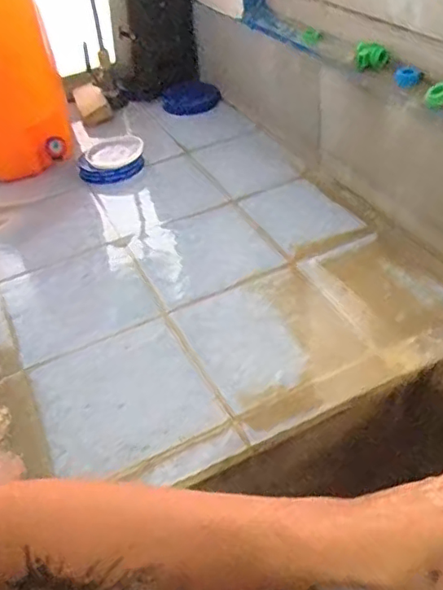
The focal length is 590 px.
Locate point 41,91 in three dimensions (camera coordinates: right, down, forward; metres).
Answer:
(-0.371, -0.420, 1.198)

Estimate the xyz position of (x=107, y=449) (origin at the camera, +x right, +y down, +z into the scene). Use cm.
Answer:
(-12.7, 17.2, 65.9)

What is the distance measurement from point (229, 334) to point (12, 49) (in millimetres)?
688

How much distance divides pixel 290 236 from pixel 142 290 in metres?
0.241

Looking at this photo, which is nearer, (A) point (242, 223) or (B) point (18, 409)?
(B) point (18, 409)

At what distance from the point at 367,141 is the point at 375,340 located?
12.90 inches

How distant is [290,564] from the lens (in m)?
0.350

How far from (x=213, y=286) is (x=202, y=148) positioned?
42.8 centimetres

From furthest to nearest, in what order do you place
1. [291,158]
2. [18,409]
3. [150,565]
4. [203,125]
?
[203,125] → [291,158] → [18,409] → [150,565]

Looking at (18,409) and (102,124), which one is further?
(102,124)

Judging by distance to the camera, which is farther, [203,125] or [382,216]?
[203,125]

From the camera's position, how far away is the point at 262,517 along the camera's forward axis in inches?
14.17

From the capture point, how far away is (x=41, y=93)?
1203 millimetres

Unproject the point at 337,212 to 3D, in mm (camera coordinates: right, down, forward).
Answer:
(182, -129, 920)

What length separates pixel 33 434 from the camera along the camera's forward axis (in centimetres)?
68.3

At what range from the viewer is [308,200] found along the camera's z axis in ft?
3.106

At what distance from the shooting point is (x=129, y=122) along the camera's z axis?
1272mm

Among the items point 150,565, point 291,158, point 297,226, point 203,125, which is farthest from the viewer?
point 203,125

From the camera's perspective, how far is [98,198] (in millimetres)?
1076

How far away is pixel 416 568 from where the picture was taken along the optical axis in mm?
347

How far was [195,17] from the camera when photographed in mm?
1259

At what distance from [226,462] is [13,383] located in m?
0.296

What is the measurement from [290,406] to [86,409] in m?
0.240
